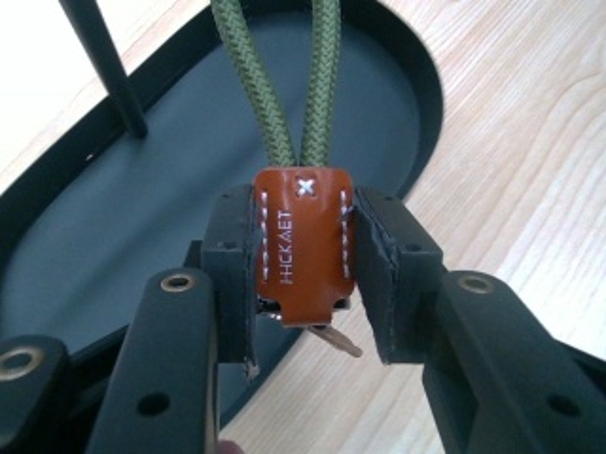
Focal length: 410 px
Tell me how far it is between the dark oval tray seen at 112,218 and the point at 2,142.
Options: 5cm | 8cm
8cm
Which one is more in the foreground, the point at 481,316 or the point at 506,131?
Options: the point at 481,316 | the point at 506,131
the point at 481,316
Where along the depth axis is the dark oval tray seen at 112,218, counting from the camera?
Options: 22cm | 36cm
22cm
Report the depth value at the point at 353,392.
Options: 22cm | 86cm | 43cm
22cm
From where this photo was taken, how far away is the point at 298,125?
Options: 17cm | 11cm | 25cm
25cm
What's the distance between the point at 506,131 and the point at 481,316?
Options: 51cm | 35cm | 24cm
24cm
Give me the range from the camera to the point at 71,258.
Options: 60cm | 36cm | 21cm
21cm
How far do you reckon the point at 71,258 is from the point at 521,140?
Options: 28cm | 58cm
28cm
